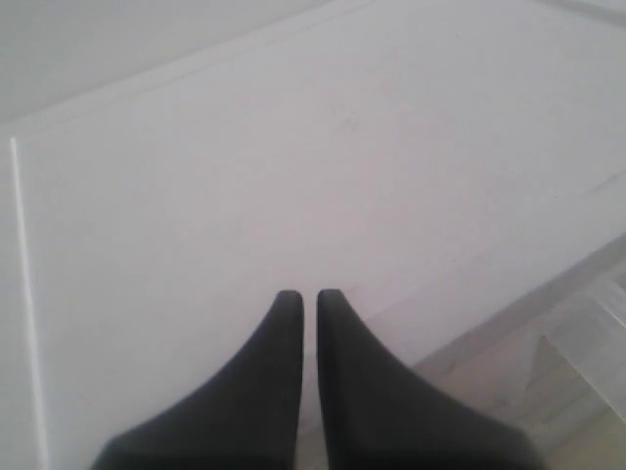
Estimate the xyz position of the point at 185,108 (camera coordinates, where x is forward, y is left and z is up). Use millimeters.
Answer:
(276, 72, 60)

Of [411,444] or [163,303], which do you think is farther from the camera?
[163,303]

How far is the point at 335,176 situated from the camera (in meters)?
0.210

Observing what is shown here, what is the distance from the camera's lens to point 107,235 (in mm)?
203

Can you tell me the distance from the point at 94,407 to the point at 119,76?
8.69 inches

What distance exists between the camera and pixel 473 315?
0.144m

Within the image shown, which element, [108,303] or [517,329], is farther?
[108,303]

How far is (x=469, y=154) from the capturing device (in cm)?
20.5

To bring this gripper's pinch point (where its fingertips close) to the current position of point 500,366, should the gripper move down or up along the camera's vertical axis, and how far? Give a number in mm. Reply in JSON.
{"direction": "down", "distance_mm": 29}

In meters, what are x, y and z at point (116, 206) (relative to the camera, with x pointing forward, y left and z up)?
(0.217, 0.087, 0.003)

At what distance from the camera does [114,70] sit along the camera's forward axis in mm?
299

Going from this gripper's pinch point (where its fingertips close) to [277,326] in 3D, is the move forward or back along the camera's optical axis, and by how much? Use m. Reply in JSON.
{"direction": "back", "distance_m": 0.026}

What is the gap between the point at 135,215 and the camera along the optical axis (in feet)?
0.691

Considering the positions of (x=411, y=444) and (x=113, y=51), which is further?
(x=113, y=51)

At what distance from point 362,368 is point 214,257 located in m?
0.117

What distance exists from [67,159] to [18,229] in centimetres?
5.4

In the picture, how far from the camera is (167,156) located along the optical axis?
242 millimetres

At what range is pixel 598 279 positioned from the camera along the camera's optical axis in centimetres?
16.0

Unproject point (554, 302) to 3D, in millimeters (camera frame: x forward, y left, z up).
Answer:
(152, -76, -28)

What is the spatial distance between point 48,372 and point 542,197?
0.590 feet

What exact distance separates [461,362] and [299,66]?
206 mm

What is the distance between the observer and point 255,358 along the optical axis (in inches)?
3.17

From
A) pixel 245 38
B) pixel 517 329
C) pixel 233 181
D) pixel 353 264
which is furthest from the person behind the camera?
pixel 245 38

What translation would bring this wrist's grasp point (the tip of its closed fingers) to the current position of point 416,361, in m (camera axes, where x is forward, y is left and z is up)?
(0.017, -0.028, -0.010)

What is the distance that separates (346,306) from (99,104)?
245 millimetres

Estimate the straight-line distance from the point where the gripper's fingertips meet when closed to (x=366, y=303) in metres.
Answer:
0.042

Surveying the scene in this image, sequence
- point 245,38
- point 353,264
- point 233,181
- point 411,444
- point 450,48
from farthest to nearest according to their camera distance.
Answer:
point 245,38 → point 450,48 → point 233,181 → point 353,264 → point 411,444
